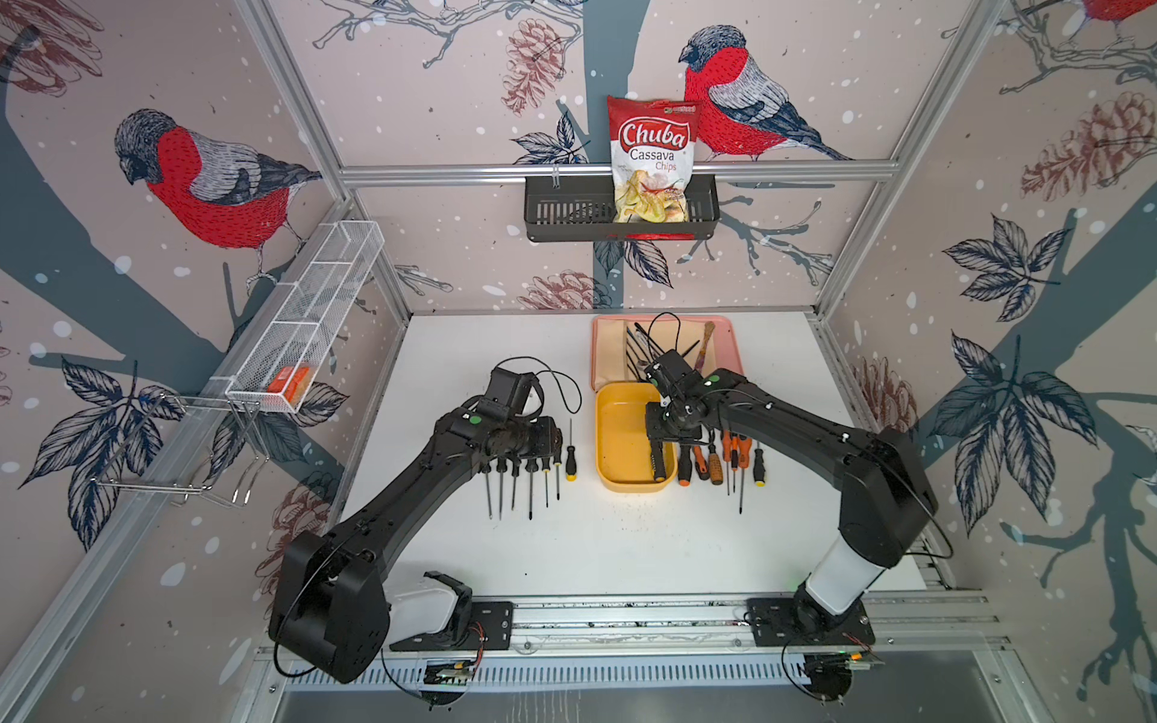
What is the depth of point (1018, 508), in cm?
71.0
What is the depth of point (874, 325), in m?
1.078
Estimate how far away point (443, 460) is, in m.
0.526
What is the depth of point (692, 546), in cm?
83.1
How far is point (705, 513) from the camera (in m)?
0.874
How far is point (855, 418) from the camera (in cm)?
103.7
